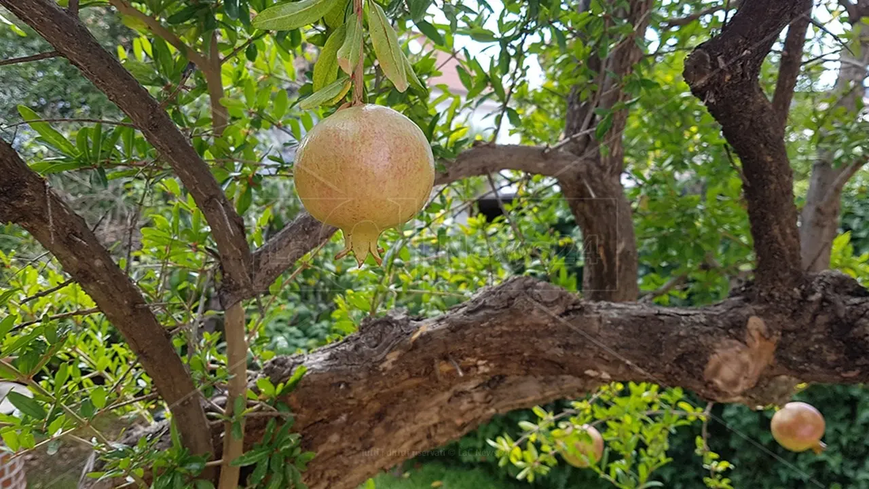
Q1. Measure the width of the small pomegranate fruit at pixel [363, 174] from the image. Give it in centimetres. No need to be exact. Don't use digits.
A1. Eight centimetres

Q2. Does the tree knot fit in 6 centimetres of space side to side?
A2. Yep

Q3. Estimate the camera's range to the green leaf at pixel [328, 60]. Give it in centimetres. No need to be exact. Don't use digits.
A3. Forty-six centimetres

